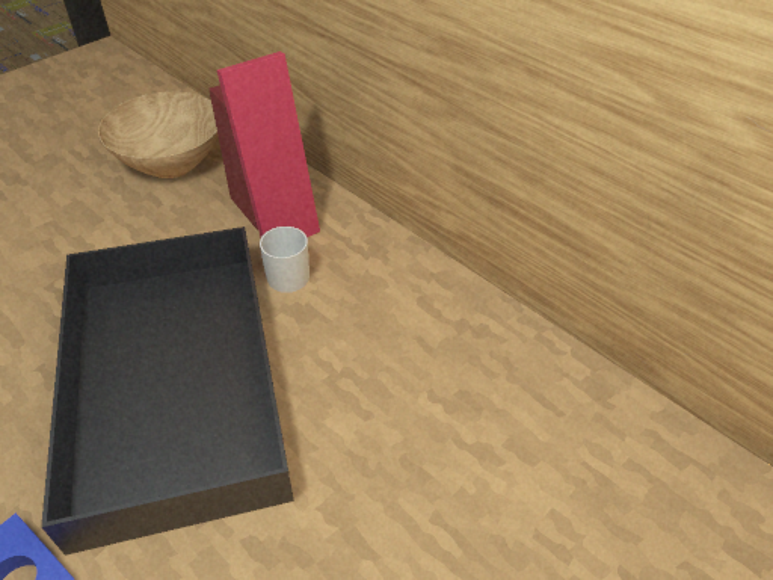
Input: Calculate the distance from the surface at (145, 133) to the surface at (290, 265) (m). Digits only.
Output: 0.34
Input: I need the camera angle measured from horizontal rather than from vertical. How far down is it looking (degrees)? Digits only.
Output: 47
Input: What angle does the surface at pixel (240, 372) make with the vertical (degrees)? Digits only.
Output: 90
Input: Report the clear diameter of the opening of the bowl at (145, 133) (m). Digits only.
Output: 0.14
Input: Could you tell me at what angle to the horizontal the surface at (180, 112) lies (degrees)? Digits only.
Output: 57
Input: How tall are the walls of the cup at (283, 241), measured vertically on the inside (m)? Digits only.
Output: 0.05
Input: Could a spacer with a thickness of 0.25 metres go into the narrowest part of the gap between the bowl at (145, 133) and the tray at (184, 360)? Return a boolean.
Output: false
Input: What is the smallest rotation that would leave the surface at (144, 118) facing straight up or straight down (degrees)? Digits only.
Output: 57
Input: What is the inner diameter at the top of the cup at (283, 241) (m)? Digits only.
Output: 0.05
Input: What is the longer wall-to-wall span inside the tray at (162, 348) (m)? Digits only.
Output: 0.29
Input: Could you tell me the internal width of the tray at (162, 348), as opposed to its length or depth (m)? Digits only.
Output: 0.17
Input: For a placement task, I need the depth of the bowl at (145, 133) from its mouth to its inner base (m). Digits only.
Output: 0.06
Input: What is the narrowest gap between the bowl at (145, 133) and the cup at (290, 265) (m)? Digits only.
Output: 0.17
